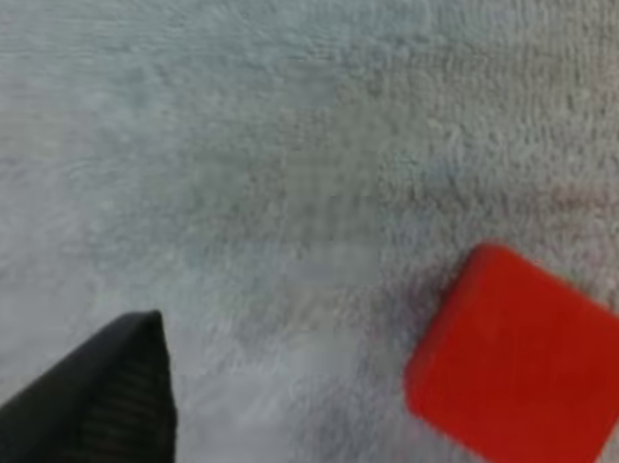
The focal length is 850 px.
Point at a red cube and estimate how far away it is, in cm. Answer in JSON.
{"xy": [523, 369], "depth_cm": 17.6}
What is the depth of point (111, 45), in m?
0.21
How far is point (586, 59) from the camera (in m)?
0.22
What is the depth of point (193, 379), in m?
0.21
